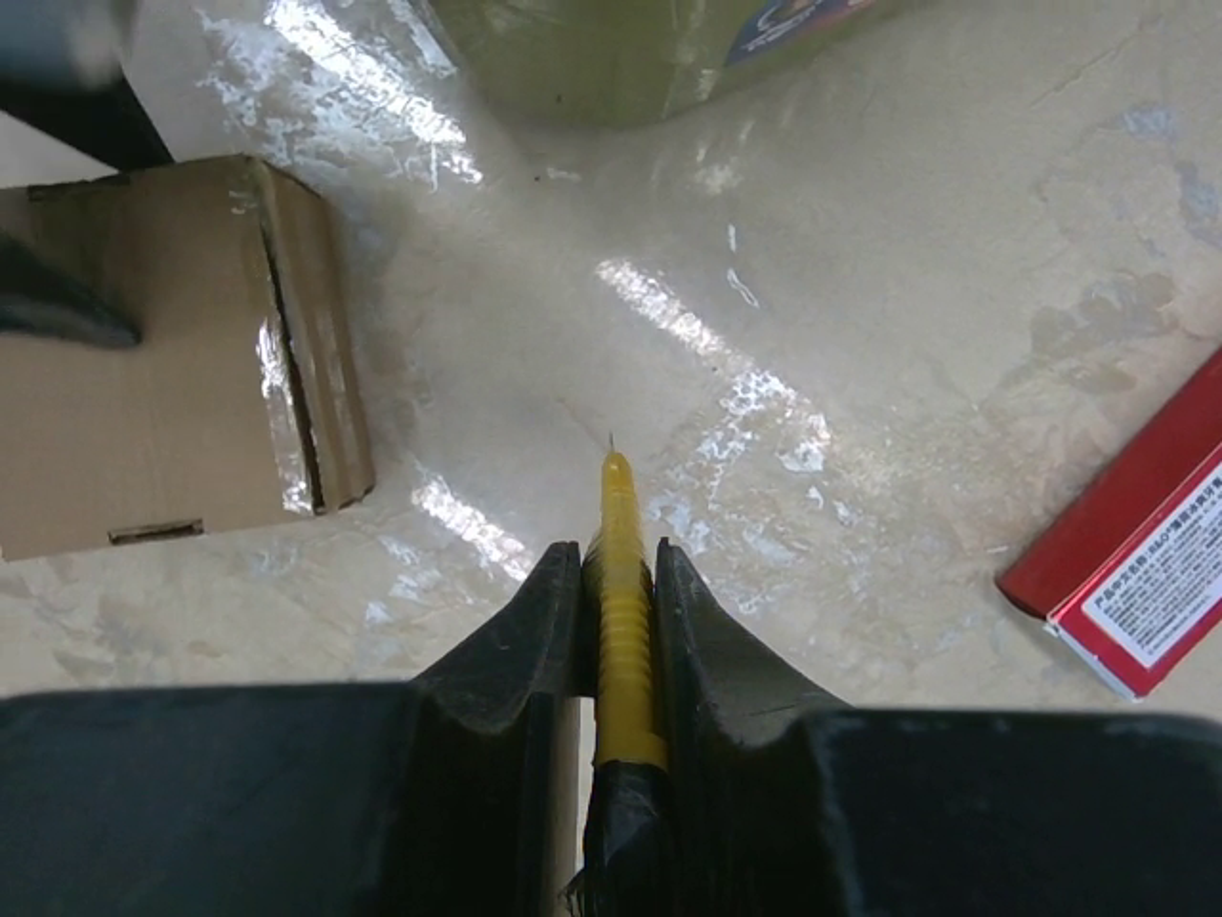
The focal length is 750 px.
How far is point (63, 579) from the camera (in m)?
0.297
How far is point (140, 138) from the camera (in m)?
0.215
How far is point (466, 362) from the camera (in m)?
0.287
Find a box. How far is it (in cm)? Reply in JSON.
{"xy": [222, 425], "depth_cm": 22.8}
